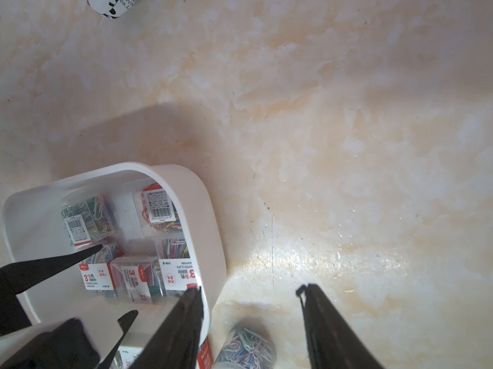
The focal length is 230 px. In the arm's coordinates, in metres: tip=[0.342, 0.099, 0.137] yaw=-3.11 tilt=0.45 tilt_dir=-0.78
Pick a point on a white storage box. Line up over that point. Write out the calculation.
White storage box: at (35, 234)
Spot straight below the gripper: (294, 214)
Error right in the picture ≈ -0.311 m
Error up in the picture ≈ -0.045 m
Picture right, in the arm's axes = (cos(yaw), sin(yaw)) = (cos(-3.11), sin(-3.11)) = (-1.000, -0.032)
Picture up, in the arm's axes = (-sin(yaw), cos(yaw)) = (0.032, -1.000)
Move = error right * picture right + error up * picture up = -0.311 * (-1.000, -0.032) + (-0.045) * (0.032, -1.000) = (0.310, 0.055) m
Target = tip + move = (0.342, 0.099) + (0.310, 0.055) = (0.652, 0.154) m
Distance to move = sqrt(0.310^2 + 0.055^2) = 0.315 m
Lined up before moving (within 0.02 m)? 0.315 >= 0.02, so no
